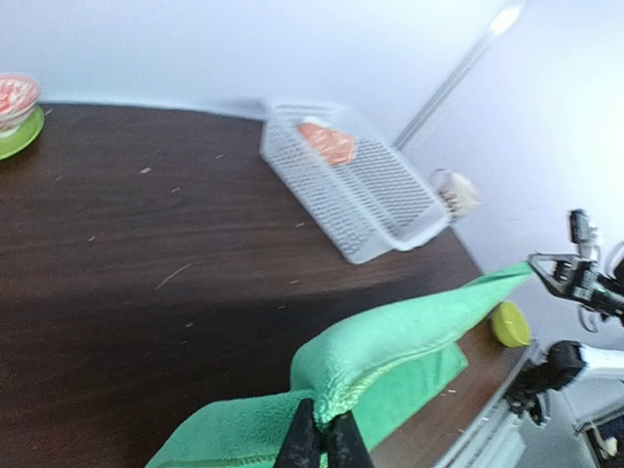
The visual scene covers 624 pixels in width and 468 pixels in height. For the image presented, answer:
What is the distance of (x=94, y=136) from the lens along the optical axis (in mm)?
396

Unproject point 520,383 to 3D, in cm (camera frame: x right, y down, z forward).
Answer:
(41.9, 29.3, 55.8)

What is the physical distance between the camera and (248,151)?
0.569m

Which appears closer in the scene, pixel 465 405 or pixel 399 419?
pixel 399 419

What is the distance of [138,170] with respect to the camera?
1.343 feet

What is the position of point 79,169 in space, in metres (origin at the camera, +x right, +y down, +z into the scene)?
(-0.324, -0.100, 0.352)

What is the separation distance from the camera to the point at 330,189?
47.8cm

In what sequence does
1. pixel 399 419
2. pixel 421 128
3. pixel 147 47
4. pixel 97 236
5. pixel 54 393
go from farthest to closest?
1. pixel 421 128
2. pixel 147 47
3. pixel 399 419
4. pixel 97 236
5. pixel 54 393

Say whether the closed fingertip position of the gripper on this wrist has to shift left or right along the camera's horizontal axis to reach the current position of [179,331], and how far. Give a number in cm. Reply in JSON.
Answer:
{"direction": "left", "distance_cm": 14.9}

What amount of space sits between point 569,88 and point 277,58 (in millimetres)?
723

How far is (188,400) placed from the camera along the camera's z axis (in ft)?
0.903

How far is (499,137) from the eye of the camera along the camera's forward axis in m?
0.780

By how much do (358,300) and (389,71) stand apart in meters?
0.589

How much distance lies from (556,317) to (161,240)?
90.6cm

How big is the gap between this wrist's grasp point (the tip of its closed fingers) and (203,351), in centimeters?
26.2

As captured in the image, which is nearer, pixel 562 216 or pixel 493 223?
pixel 562 216

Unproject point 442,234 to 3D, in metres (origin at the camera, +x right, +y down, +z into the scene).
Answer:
(0.304, -0.023, 0.780)

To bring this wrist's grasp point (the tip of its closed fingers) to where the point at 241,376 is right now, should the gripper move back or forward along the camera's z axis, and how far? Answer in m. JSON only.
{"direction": "forward", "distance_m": 0.227}

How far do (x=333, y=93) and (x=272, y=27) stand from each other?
0.245 meters

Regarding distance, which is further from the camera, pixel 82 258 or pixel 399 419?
pixel 399 419

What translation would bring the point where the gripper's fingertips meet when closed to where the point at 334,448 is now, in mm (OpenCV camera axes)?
(2, -5, -26)

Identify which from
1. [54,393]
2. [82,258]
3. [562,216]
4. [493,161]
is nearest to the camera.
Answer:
[54,393]

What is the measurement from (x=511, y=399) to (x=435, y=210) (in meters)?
0.416

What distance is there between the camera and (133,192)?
0.383 meters

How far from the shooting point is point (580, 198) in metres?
0.630

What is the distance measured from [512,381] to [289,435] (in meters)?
0.687

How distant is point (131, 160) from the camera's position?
41.1cm
